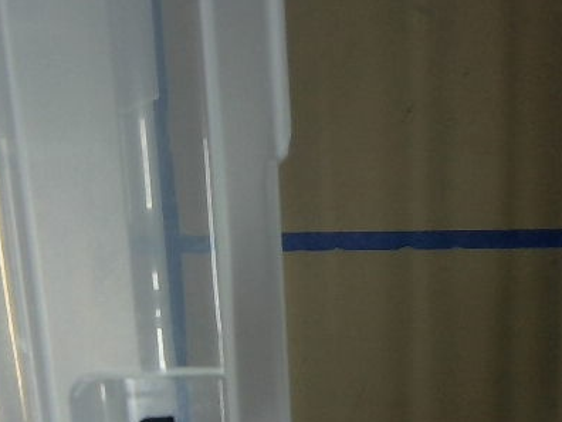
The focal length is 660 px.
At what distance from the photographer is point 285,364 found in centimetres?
34.6

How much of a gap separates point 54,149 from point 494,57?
201 mm

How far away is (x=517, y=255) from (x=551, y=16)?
11.8 centimetres

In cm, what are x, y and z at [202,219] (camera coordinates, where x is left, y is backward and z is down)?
(4.0, -34.0, 0.4)

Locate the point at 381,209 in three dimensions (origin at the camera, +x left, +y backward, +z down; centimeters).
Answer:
(-5.0, -33.0, -0.1)

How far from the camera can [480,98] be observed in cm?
31.3

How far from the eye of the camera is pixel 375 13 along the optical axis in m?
0.309

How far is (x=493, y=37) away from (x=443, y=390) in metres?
0.183

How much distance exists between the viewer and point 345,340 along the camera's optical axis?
0.348 metres

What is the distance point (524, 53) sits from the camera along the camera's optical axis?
0.306m

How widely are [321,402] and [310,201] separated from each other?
111 mm

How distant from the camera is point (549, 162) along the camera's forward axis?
31.7cm

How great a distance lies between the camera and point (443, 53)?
310 millimetres

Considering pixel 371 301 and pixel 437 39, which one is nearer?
pixel 437 39

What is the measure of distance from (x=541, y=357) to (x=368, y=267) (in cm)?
10.3

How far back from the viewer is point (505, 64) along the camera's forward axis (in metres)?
0.308

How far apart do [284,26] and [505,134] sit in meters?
0.120

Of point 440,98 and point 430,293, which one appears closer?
point 440,98

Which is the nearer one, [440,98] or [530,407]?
[440,98]

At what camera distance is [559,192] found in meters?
0.319

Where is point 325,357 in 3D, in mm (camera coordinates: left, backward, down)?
(-24, -351, 77)
